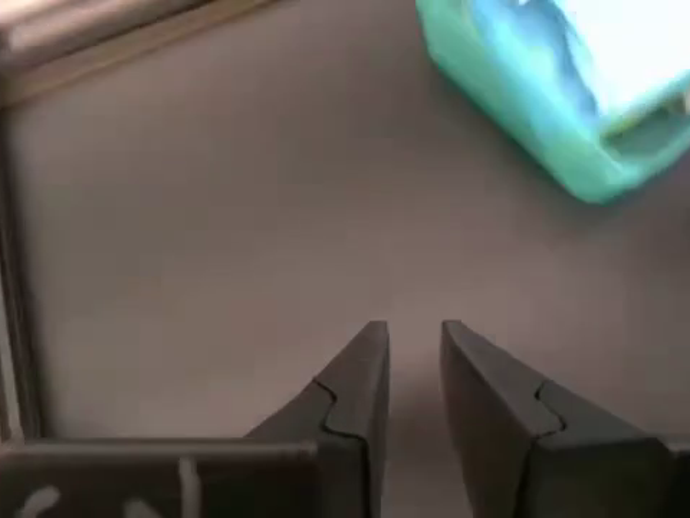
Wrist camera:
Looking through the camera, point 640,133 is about 25.3 centimeters away.
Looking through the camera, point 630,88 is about 23.4 centimeters away.
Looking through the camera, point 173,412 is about 28.9 centimeters away.
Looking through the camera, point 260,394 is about 28.3 centimeters away.
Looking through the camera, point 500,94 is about 28.9 centimeters away.
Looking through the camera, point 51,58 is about 37.2 centimeters away.
